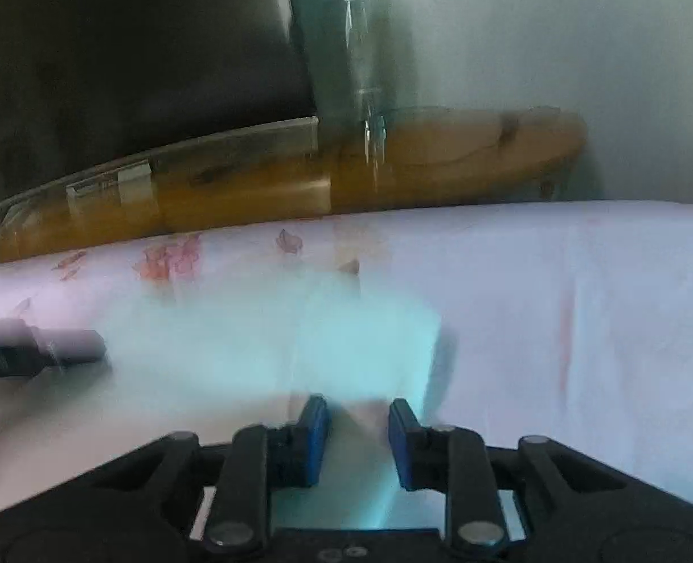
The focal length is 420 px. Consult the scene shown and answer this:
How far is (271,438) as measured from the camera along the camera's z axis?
9.7 cm

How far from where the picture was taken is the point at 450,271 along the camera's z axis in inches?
10.11

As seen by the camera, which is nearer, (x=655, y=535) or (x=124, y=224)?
(x=655, y=535)

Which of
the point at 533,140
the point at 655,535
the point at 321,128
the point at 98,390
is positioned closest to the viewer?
the point at 655,535

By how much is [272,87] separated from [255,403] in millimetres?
671

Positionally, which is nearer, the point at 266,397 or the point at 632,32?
the point at 266,397

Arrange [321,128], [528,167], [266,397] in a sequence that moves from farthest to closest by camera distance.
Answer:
1. [321,128]
2. [528,167]
3. [266,397]

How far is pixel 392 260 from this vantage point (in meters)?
0.275

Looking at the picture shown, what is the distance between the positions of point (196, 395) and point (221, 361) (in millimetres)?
24

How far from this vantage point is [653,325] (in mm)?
188

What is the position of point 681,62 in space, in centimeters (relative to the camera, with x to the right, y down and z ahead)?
(78.2, -54.2, 68.4)

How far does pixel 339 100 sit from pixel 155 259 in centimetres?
62.3

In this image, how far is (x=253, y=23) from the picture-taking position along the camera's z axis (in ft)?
2.089

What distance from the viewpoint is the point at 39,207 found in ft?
3.249

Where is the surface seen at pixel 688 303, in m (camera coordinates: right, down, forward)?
(0.199, 0.008, 0.193)

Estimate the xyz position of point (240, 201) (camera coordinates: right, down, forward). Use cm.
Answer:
(-16.8, -12.8, 66.3)

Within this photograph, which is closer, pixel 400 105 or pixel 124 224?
pixel 124 224

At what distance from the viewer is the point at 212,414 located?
17.4cm

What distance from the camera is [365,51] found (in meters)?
0.766

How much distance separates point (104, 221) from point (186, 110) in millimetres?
266

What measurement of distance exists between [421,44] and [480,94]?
173mm

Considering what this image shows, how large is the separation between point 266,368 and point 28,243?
0.948 m

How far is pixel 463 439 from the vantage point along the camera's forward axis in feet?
0.303
